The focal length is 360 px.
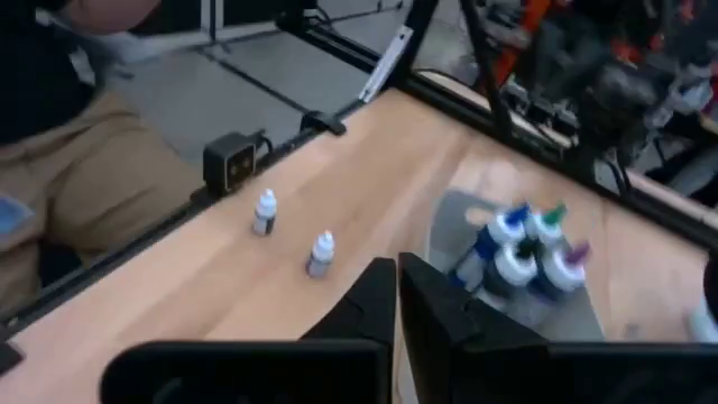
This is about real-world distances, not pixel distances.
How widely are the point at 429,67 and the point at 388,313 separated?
0.758 meters

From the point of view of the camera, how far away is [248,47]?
2466 mm

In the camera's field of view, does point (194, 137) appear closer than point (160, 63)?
Yes

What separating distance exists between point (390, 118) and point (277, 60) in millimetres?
2125

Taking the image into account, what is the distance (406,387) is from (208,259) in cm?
19.3

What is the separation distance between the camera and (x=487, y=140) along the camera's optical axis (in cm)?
64.6

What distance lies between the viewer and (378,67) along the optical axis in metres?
0.625

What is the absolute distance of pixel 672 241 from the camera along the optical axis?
0.580 meters

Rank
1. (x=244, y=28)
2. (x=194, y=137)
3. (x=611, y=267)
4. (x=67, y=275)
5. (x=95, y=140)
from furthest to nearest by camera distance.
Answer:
(x=244, y=28) > (x=194, y=137) > (x=95, y=140) > (x=611, y=267) > (x=67, y=275)

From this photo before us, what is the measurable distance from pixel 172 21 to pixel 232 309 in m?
2.409

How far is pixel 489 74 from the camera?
1.995ft

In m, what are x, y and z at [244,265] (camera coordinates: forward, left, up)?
(0.317, 0.102, -0.054)

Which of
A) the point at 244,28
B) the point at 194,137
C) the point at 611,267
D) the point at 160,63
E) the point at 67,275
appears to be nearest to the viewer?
the point at 67,275

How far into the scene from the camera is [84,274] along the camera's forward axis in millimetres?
270

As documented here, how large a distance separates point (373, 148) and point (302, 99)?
70.70 inches

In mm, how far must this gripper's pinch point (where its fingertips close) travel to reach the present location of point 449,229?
293

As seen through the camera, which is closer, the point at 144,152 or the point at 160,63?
the point at 144,152

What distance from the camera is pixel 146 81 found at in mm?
1853

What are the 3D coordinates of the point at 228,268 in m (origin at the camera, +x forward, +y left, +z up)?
(0.310, 0.113, -0.056)

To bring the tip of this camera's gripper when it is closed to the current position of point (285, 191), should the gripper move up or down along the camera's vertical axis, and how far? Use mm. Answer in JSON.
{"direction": "up", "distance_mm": 32}

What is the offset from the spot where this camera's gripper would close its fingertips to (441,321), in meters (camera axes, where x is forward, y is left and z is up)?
(-0.043, -0.004, -0.003)

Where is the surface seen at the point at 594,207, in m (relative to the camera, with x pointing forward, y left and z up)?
(0.586, -0.376, -0.006)

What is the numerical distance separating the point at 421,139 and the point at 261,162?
0.264m

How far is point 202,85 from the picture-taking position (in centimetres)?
197.0

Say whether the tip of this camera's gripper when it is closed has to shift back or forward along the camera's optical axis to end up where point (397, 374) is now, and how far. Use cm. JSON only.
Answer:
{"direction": "forward", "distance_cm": 17.7}

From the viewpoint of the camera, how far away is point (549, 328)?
32.5cm

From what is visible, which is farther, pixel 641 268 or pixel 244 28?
pixel 244 28
